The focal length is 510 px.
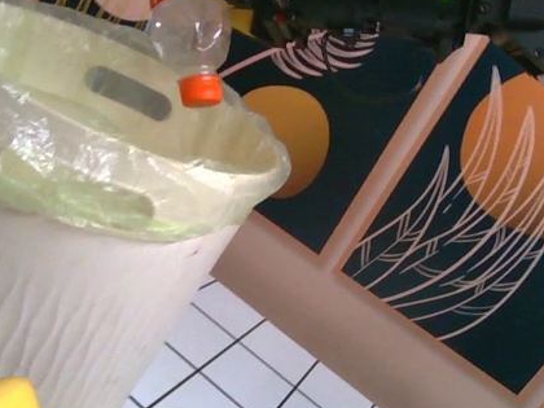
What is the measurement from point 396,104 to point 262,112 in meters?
0.213

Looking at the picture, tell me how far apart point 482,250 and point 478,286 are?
0.053m

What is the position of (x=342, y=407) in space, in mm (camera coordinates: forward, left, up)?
(682, -96, -275)

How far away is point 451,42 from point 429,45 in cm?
1.9

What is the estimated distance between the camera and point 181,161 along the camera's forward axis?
0.299 meters

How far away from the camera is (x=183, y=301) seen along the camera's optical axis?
1.330 ft

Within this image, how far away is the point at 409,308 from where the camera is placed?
2.491 ft

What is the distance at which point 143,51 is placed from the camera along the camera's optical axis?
511mm

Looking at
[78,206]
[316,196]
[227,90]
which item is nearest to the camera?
[78,206]

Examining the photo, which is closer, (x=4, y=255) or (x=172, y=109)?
(x=4, y=255)

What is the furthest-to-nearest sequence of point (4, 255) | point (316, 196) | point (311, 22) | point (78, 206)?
point (316, 196)
point (311, 22)
point (4, 255)
point (78, 206)

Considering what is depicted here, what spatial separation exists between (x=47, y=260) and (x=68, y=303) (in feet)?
0.119

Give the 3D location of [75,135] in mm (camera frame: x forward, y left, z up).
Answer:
(273, 103, 36)

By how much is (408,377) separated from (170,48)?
2.024 feet

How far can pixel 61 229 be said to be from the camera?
0.983ft

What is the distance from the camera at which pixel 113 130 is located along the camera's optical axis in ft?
1.728

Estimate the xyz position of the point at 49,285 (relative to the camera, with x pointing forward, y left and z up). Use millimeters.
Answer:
(322, 139, -51)

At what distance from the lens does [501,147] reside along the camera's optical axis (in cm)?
68.5

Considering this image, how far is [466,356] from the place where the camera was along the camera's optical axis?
73.4 cm

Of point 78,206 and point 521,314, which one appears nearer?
point 78,206

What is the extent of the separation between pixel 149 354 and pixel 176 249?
131 millimetres

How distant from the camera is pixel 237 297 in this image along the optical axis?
799 mm

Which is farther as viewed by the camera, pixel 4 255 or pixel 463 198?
pixel 463 198
